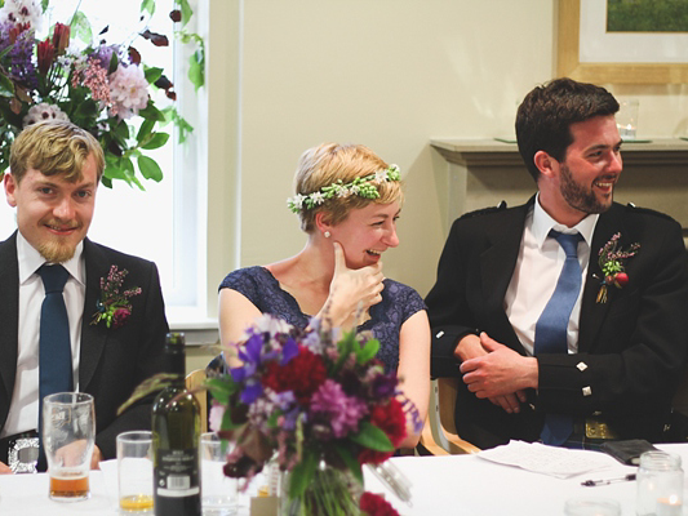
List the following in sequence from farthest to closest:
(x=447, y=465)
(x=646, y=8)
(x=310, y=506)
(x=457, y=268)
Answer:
(x=646, y=8) > (x=457, y=268) > (x=447, y=465) > (x=310, y=506)

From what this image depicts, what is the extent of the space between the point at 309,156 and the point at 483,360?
0.81 meters

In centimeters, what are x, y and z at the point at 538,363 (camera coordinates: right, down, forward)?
(58, 31, 318)

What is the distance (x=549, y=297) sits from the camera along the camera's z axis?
3357 millimetres

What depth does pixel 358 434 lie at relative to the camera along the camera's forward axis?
1.53m

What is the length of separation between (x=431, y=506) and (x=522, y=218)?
157 centimetres

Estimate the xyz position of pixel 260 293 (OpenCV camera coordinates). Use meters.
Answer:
(-0.24, 0.10, 3.01)

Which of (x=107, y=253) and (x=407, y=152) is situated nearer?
(x=107, y=253)

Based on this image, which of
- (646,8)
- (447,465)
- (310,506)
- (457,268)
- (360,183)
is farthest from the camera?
(646,8)

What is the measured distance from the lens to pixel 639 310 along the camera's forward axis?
3.30 m

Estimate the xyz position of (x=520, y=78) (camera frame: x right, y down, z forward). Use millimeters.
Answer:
(682, -695, 4111)

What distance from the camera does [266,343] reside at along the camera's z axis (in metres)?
1.57

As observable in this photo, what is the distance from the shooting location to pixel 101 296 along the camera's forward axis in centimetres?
291

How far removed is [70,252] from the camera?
2872 millimetres

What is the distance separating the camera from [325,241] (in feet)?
10.0

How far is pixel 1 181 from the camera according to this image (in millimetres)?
3558

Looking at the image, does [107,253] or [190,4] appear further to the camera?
[190,4]

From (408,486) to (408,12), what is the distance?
265 centimetres

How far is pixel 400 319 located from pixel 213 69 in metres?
1.43

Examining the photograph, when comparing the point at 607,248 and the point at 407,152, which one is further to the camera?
the point at 407,152

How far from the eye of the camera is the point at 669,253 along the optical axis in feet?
10.9

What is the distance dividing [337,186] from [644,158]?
1.55 metres

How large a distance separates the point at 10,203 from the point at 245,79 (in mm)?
1233
